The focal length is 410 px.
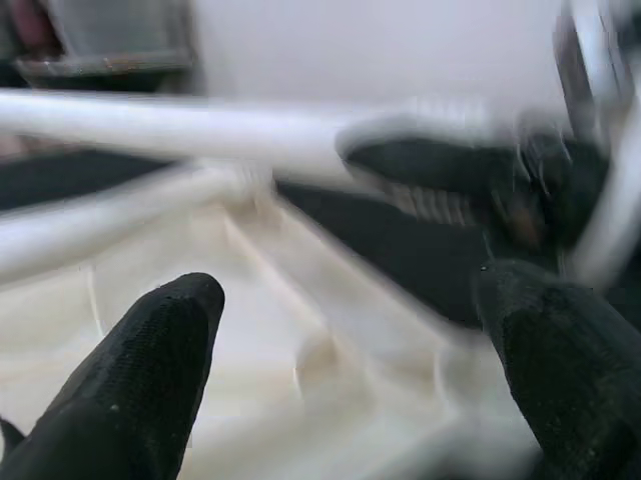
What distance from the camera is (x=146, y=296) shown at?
0.262 ft

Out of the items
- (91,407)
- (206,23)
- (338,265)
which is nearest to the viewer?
(91,407)

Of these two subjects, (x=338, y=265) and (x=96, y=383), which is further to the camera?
(x=338, y=265)

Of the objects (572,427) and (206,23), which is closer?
(572,427)

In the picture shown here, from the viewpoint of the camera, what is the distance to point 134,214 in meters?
0.340

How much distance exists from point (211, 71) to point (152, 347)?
2.995ft

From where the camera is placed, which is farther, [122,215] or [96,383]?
[122,215]

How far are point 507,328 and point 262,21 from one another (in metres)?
0.829

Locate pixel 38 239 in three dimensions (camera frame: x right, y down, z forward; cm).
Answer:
(-21.9, 0.1, 31.2)

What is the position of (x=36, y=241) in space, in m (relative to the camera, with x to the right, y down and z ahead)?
(-0.220, 0.003, 0.311)

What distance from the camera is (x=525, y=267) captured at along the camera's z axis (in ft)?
0.295

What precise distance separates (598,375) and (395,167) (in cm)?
11.4

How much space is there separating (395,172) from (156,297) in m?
0.112

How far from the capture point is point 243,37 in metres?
0.803

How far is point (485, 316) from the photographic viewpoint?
3.65 inches

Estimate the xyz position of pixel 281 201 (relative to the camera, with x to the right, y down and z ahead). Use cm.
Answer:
(-4.4, -3.9, 43.2)

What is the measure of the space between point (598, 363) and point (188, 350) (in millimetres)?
70

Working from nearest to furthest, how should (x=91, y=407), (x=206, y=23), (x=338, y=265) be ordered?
(x=91, y=407), (x=338, y=265), (x=206, y=23)

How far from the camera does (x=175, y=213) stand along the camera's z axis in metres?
0.352

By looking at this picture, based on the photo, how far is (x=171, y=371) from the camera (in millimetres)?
71

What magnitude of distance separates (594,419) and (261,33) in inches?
33.45

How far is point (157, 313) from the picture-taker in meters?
0.073

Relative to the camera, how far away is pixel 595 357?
63 mm
